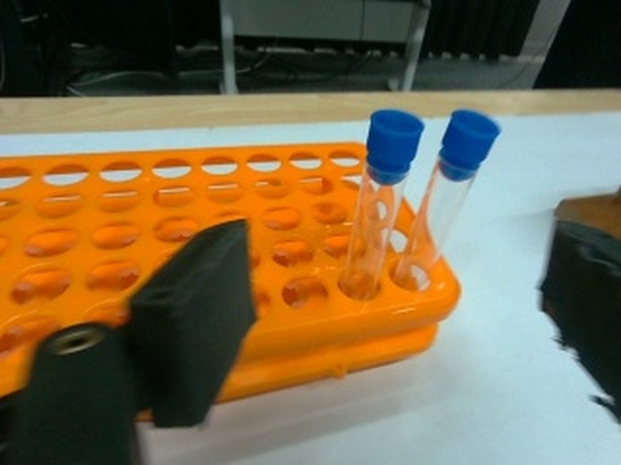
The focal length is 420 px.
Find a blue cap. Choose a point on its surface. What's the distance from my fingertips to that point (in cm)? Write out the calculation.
Where the fingertips would meet: pixel (395, 261), depth ~ 11.4 cm
Blue cap: pixel (394, 134), depth ~ 12.2 cm
Ahead = object depth - fingertip depth = 12.2 - 11.4 = 0.8 cm
Right of the fingertips ~ 0.1 cm
Down from the fingertips ~ -3.6 cm
Total distance = sqrt(ahead**2 + right**2 + down**2) = sqrt(0.8**2 + 0.1**2 + (-3.6)**2) = 3.7 cm
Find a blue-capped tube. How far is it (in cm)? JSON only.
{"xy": [472, 132], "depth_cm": 12.9}
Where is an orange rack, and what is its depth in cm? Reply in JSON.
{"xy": [68, 223], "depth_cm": 17.0}
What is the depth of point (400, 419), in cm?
18.2
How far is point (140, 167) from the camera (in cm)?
20.6
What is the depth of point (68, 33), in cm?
162.3
